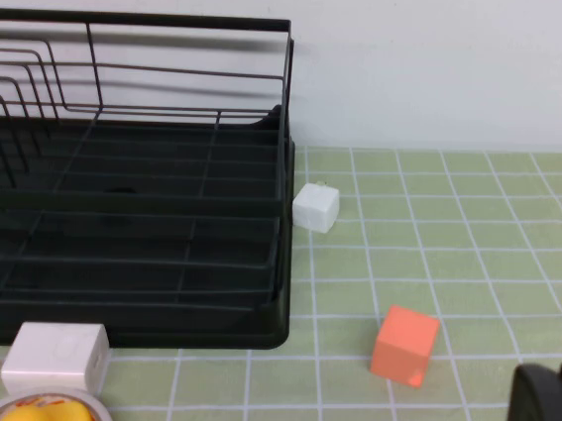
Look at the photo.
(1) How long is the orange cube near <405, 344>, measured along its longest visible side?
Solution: 0.050 metres.
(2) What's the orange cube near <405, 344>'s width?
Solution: 0.035 metres.
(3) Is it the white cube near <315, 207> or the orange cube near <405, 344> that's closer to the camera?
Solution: The orange cube.
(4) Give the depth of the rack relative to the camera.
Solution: 0.463 metres.
